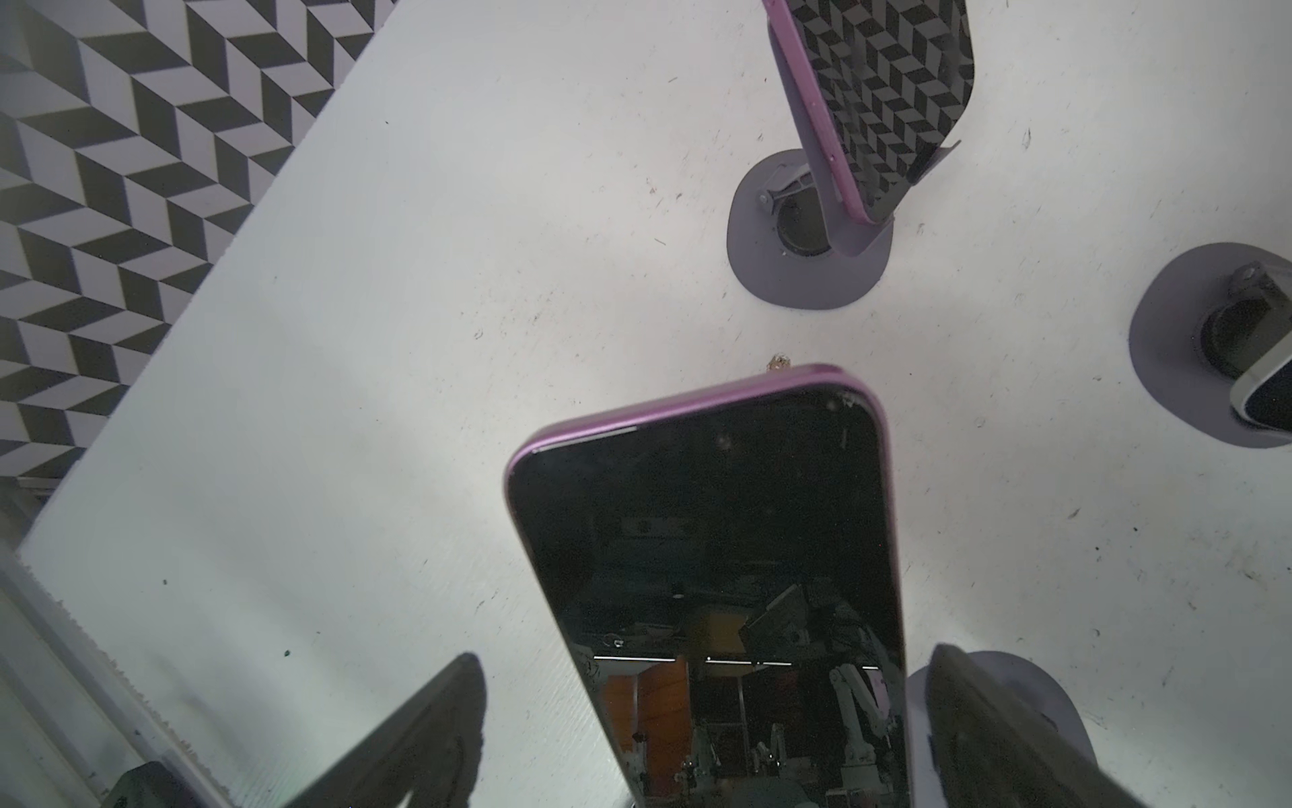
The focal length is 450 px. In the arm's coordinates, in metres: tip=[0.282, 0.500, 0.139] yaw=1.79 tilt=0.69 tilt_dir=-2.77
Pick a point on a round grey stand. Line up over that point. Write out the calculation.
Round grey stand: pixel (1186, 293)
Going straight down, the gripper lands at: (710, 596)
Offset right in the image ≈ 0.222 m
Offset up in the image ≈ 0.130 m
Image right, in the arm's axes = (cos(yaw), sin(yaw)) = (cos(1.79), sin(1.79)) = (-0.217, 0.976)
Image up, in the arm's axes = (-sin(yaw), cos(yaw)) = (-0.976, -0.217)
Move = offset right · image right + offset up · image up = 0.222 · (-0.217, 0.976) + 0.130 · (-0.976, -0.217) = (-0.175, 0.188) m
Target = tip + move = (0.282, 0.500) + (-0.175, 0.188) = (0.107, 0.688) m
Length of the move = √((-0.175)² + 0.188²) = 0.257 m
Lined up before moving (within 0.02 m)? 0.257 ≥ 0.02, so no
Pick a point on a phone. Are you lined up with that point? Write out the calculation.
Phone: pixel (881, 60)
Going straight down, the gripper lands at: (710, 596)
Offset right in the image ≈ 0.066 m
Offset up in the image ≈ 0.175 m
Image right, in the arm's axes = (cos(yaw), sin(yaw)) = (cos(1.79), sin(1.79)) = (-0.217, 0.976)
Image up, in the arm's axes = (-sin(yaw), cos(yaw)) = (-0.976, -0.217)
Move = offset right · image right + offset up · image up = 0.066 · (-0.217, 0.976) + 0.175 · (-0.976, -0.217) = (-0.185, 0.026) m
Target = tip + move = (0.282, 0.500) + (-0.185, 0.026) = (0.097, 0.526) m
Length of the move = √((-0.185)² + 0.026²) = 0.187 m
Lined up (within 0.02 m)? 0.187 ≥ 0.02, so no
